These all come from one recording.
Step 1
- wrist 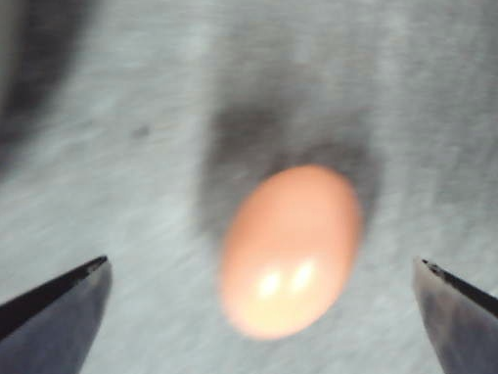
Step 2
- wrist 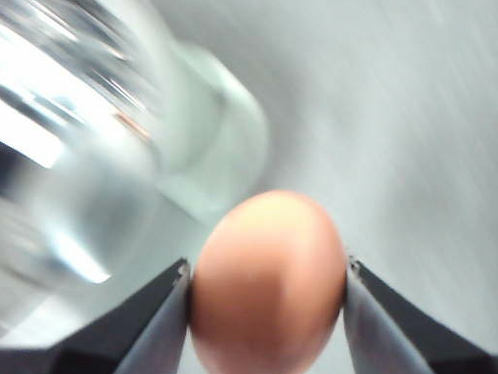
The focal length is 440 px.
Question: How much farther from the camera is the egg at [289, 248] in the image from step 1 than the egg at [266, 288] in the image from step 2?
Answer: 2.9 cm

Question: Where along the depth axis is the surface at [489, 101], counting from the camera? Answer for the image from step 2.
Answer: ~30.7 cm

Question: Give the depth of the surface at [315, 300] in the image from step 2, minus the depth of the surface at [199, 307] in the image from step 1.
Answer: -7.2 cm

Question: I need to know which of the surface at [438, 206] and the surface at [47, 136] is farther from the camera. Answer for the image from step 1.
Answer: The surface at [47, 136]

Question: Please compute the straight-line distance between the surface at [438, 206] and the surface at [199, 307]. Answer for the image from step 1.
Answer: ~10.1 cm

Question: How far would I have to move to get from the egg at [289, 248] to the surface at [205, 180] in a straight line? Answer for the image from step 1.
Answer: ~5.5 cm

